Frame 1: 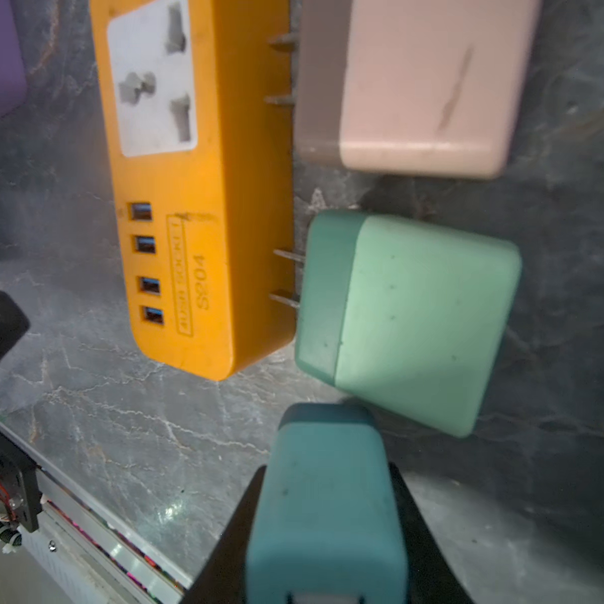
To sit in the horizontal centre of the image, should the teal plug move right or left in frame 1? left
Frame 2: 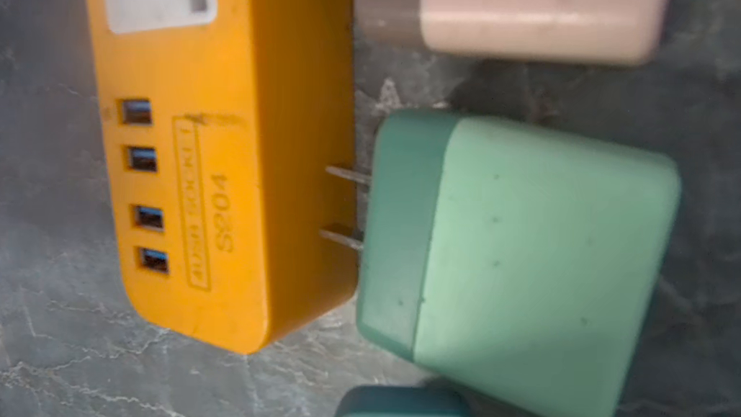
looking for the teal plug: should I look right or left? right
